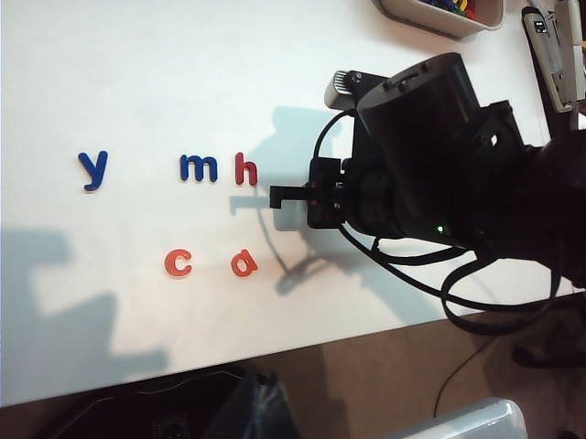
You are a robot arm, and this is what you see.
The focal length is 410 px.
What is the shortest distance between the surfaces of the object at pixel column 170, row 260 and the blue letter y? 3.1 inches
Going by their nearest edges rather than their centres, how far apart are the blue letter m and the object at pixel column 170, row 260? 2.5 inches
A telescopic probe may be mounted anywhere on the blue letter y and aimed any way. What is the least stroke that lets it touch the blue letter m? 2.4 inches
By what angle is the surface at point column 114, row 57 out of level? 0 deg
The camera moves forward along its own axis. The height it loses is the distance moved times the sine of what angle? 64 deg
